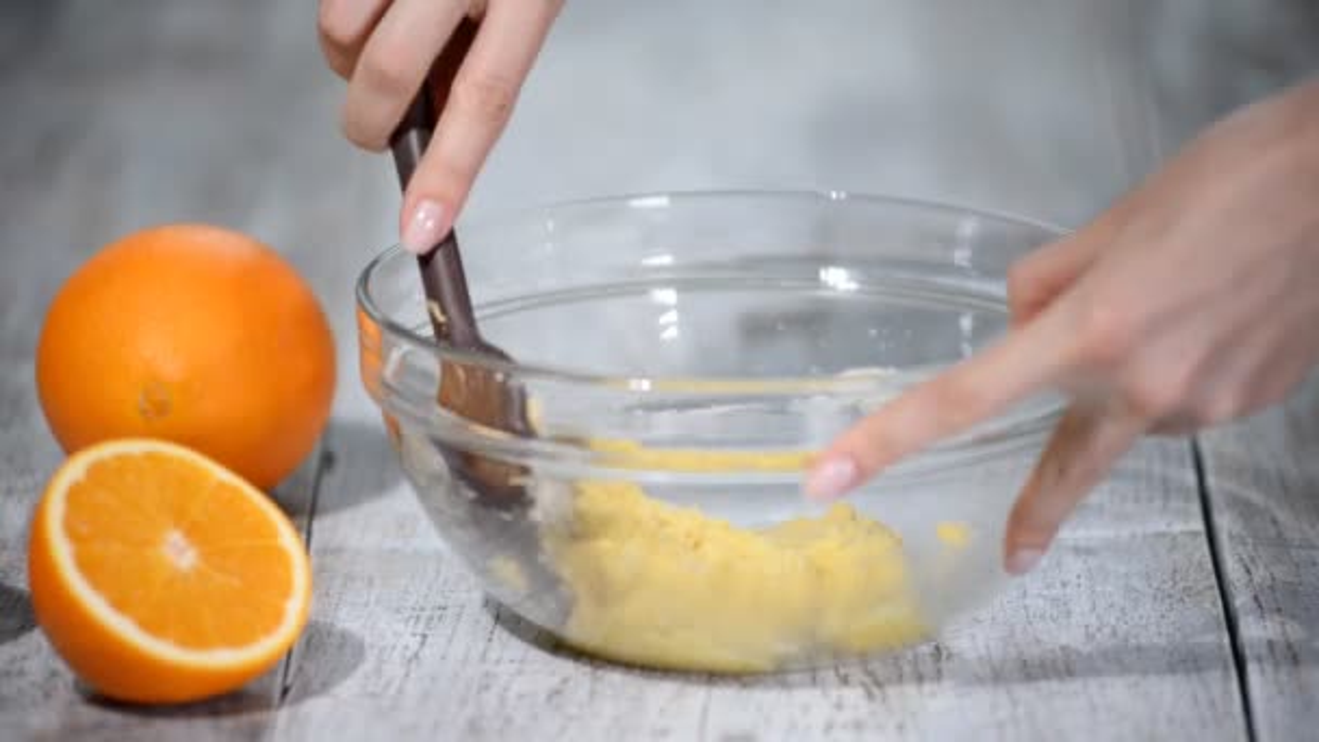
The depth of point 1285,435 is 103.9 cm.
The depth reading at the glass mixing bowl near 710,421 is 79.9 cm.
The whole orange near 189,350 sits 91.6 cm from the camera.
